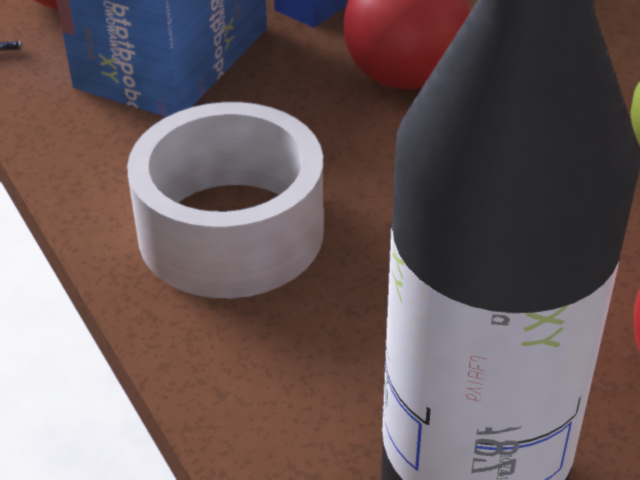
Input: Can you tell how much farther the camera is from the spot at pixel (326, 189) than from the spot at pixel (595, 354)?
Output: 23.2 cm, approximately.
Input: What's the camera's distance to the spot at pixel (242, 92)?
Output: Somewhere near 70.6 cm.
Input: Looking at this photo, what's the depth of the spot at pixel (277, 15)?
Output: About 76.8 cm from the camera.
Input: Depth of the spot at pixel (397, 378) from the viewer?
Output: The camera is 42.4 cm from the spot at pixel (397, 378).
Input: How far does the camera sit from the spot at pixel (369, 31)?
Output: The camera is 66.6 cm from the spot at pixel (369, 31).
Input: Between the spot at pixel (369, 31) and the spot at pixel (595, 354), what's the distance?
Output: Straight line: 30.9 cm.
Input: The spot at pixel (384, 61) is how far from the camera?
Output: Maybe 67.0 cm.
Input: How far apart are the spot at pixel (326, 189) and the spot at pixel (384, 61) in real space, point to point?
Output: Straight line: 8.6 cm.
